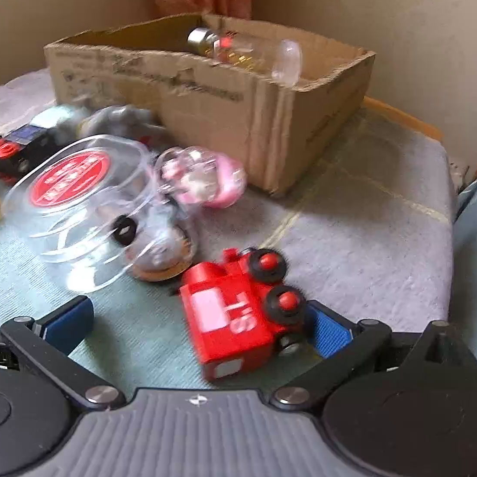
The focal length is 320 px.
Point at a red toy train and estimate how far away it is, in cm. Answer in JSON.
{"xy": [243, 317], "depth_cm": 12.1}
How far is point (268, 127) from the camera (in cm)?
17.4
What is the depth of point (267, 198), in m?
0.212
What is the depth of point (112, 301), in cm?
15.6
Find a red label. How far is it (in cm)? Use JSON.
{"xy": [78, 172], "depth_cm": 15.1}
